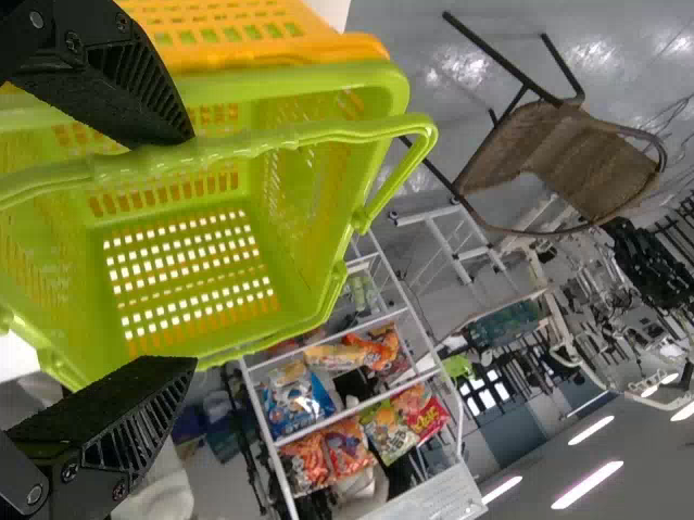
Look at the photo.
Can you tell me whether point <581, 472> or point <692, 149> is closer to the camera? Point <692, 149>.
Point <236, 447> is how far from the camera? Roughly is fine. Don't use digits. Thirteen feet.
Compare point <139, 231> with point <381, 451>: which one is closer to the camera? Point <139, 231>.
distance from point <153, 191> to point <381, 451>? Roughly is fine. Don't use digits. Five feet.
